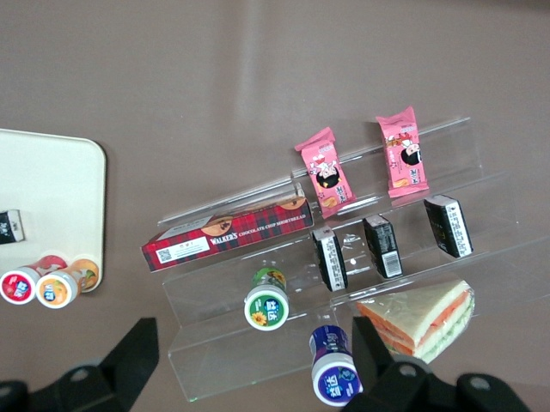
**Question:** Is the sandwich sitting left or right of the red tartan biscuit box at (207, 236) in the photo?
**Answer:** right

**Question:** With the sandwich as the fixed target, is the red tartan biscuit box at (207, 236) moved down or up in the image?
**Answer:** down

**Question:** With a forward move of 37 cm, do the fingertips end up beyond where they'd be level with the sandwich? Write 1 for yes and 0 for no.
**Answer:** 1

